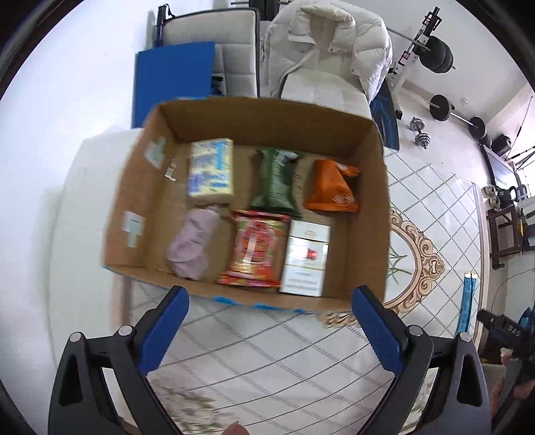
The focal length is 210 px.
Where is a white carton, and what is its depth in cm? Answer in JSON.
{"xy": [306, 259], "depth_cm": 28.1}
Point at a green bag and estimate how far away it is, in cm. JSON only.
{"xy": [278, 182], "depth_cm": 27.5}
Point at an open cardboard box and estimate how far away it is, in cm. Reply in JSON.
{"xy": [364, 187], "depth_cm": 26.6}
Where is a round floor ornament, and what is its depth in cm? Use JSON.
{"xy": [418, 264], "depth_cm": 30.4}
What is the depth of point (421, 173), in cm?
34.6
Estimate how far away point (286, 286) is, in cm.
27.2
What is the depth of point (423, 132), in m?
1.247
